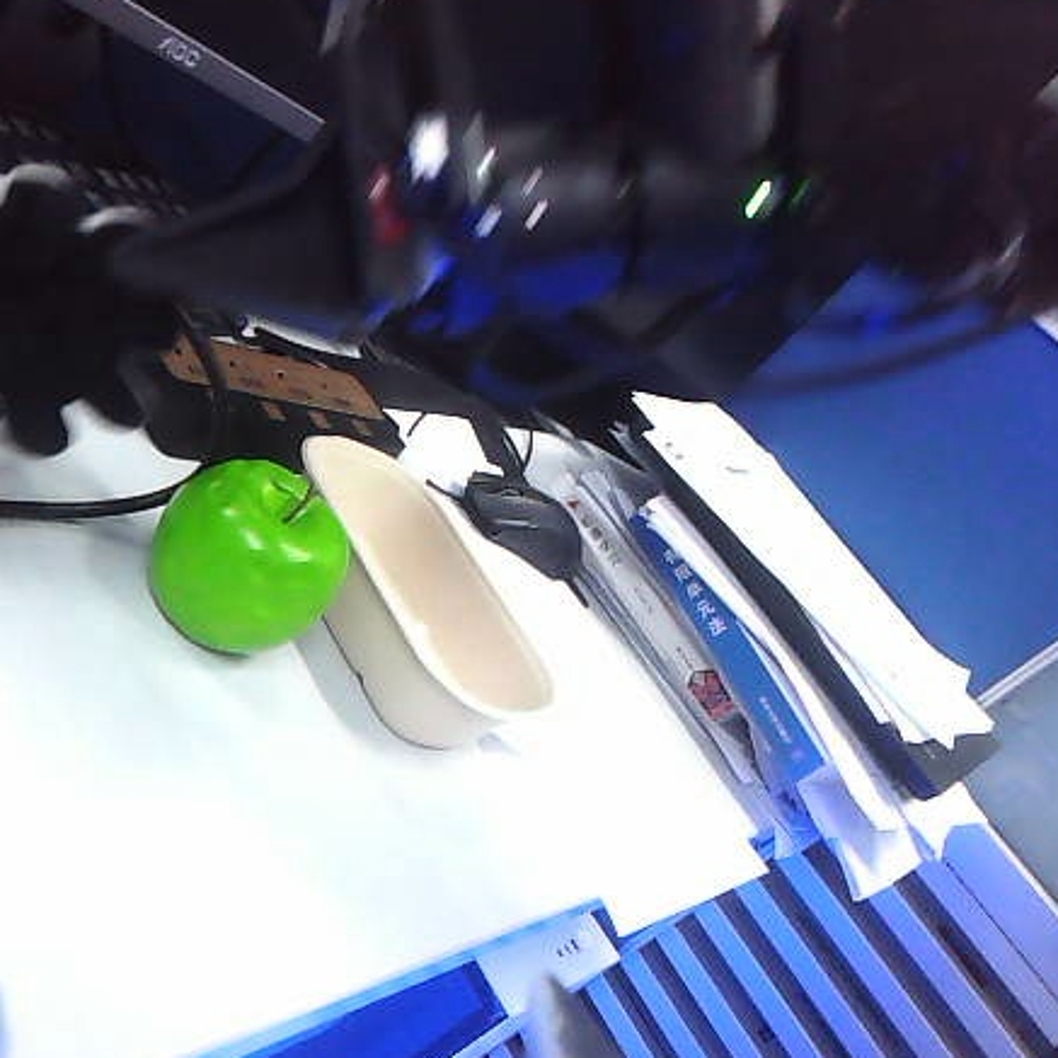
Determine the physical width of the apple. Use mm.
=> 80 mm
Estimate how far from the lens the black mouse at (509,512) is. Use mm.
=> 771 mm
